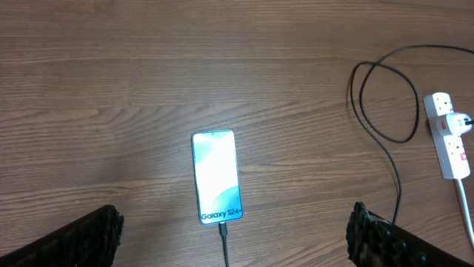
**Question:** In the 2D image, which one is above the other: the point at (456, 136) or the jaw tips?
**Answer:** the point at (456, 136)

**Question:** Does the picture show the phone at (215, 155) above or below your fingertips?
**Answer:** above

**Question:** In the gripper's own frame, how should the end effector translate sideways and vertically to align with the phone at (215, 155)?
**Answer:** 1.6 in left / 5.9 in down

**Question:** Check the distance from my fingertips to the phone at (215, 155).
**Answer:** 13.2 in

